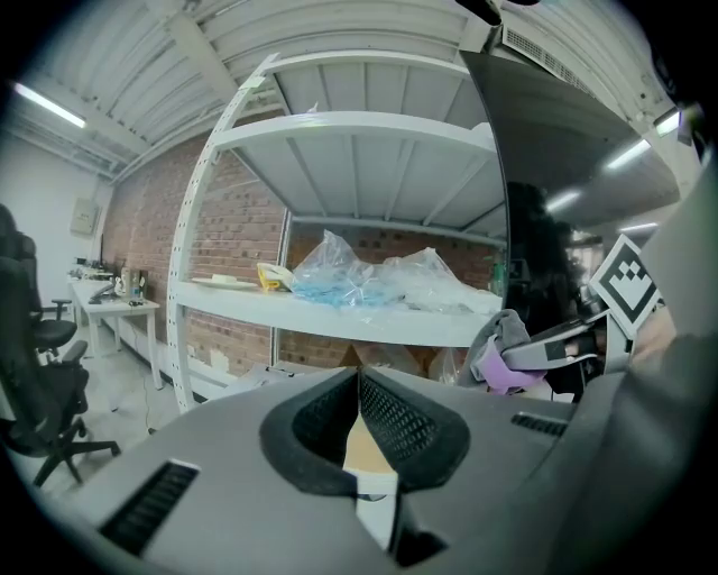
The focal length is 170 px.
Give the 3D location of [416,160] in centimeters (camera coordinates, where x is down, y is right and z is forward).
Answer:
(-36.2, 17.9, 41.8)

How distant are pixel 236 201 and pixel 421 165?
1.253m

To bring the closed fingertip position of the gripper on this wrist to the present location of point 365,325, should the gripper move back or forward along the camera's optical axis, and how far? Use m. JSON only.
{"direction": "forward", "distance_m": 0.163}

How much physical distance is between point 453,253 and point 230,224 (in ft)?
4.992

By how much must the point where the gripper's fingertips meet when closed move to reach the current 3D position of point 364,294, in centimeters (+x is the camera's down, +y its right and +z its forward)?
(-3.3, 0.5, 16.6)

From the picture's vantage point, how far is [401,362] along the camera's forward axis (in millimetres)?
626

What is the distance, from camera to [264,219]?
100.6cm

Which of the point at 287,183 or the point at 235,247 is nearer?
the point at 287,183

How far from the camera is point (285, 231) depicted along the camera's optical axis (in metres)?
0.914

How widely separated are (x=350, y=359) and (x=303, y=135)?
2.279 feet

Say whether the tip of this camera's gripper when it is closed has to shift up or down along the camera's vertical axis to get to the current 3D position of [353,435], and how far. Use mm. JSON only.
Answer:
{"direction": "down", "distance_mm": 302}

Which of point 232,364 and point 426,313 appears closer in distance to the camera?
point 426,313

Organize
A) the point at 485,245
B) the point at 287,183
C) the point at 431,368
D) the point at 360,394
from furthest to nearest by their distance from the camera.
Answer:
the point at 485,245 > the point at 287,183 > the point at 431,368 > the point at 360,394

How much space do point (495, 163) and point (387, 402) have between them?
0.614m

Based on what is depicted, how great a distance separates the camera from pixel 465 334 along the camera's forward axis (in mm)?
257

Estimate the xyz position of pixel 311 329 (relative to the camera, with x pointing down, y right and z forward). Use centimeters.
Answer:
(8.0, -7.6, 27.7)

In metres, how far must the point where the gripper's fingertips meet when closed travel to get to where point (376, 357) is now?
0.637

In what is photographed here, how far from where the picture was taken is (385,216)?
84.5 cm

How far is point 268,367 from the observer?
24.55 inches

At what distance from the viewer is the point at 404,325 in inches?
10.64

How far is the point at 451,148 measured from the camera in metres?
0.343

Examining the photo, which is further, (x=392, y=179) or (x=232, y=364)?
(x=232, y=364)

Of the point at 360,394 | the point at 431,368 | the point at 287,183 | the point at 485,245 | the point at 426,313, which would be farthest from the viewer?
the point at 485,245

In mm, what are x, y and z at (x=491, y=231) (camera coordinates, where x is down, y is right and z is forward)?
(-294, 786, 801)

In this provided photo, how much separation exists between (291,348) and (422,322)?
94.0cm

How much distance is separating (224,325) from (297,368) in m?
0.658

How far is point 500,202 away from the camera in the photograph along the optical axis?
51.9cm
